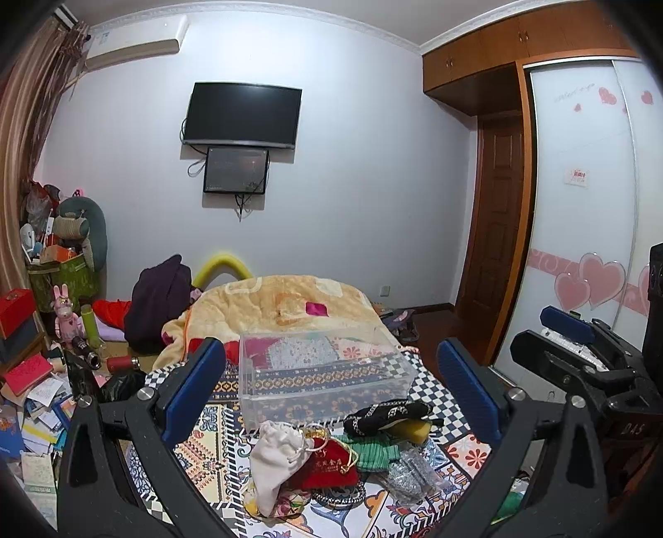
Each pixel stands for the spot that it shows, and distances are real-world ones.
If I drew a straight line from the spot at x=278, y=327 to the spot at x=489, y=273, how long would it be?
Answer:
1991 mm
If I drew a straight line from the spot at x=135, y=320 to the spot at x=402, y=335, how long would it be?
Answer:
1649 mm
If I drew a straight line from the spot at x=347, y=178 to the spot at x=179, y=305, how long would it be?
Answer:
1394 mm
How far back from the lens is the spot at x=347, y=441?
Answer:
267 mm
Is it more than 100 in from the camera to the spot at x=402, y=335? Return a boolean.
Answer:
false
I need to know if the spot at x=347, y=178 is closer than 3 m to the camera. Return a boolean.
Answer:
true
